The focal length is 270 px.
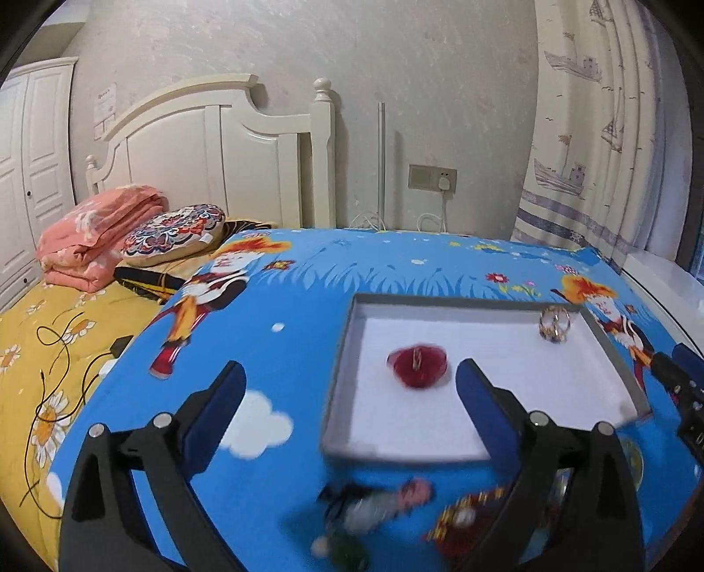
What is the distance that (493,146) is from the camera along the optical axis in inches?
30.56

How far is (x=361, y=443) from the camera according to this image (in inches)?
6.57

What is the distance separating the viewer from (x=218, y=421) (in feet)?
0.268

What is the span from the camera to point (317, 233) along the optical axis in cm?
48.9

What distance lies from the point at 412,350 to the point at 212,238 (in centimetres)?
67.6

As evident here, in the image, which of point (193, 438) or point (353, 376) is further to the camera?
point (353, 376)

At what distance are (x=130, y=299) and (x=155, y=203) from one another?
1.862ft

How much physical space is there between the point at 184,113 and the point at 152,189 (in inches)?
14.35

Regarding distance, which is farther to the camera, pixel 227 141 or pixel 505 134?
pixel 227 141

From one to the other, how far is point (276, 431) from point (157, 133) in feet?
4.313

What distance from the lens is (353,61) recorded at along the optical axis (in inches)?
27.30

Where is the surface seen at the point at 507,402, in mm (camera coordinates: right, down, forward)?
(52, 38, 74)

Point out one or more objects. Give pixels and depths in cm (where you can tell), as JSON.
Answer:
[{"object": "shallow grey-walled tray", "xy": [614, 352]}, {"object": "red ornament", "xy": [418, 366], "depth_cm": 20.2}, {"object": "blue cartoon-print cloth", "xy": [299, 281], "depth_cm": 35.7}]

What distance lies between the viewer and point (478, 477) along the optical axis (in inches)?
5.40

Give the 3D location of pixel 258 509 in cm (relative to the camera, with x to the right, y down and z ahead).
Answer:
(-5.8, 13.8, 12.2)

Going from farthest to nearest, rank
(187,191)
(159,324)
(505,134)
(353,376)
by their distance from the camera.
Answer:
(187,191) → (505,134) → (159,324) → (353,376)

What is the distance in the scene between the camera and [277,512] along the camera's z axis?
12.1cm

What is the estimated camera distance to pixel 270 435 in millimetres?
173
